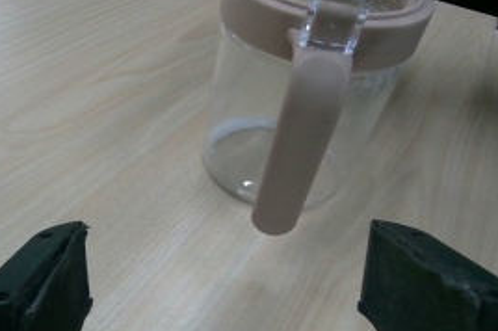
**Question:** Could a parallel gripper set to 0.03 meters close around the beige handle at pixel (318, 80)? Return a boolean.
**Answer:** True

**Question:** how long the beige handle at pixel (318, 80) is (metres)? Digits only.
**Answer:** 0.067

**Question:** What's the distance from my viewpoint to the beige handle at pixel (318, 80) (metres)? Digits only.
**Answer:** 0.119

